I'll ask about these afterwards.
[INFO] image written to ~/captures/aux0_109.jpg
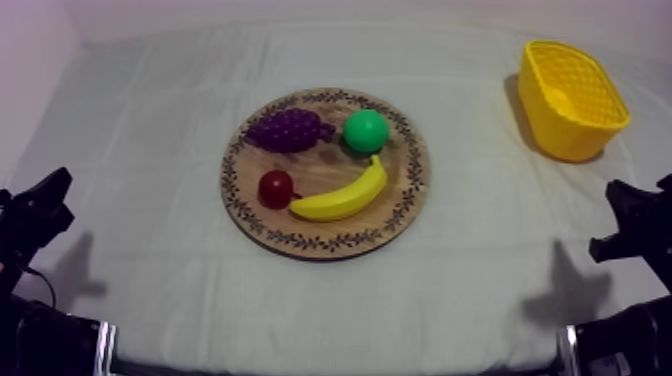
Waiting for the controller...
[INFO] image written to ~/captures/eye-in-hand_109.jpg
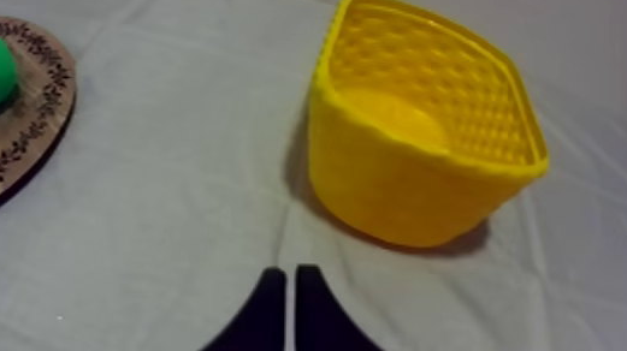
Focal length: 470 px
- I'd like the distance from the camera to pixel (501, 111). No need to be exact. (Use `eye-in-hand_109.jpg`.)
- around 402 millimetres
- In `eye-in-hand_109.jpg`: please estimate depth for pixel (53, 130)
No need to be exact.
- around 322 millimetres
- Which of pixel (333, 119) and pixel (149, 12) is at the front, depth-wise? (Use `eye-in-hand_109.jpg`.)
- pixel (333, 119)
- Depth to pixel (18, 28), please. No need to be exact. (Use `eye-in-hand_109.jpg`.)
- around 400 millimetres
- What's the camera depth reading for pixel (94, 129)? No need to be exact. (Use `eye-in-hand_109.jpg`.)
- around 350 millimetres
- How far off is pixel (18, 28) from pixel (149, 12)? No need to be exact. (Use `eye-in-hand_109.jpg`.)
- around 154 millimetres
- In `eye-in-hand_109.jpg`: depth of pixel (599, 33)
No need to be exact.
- around 582 millimetres
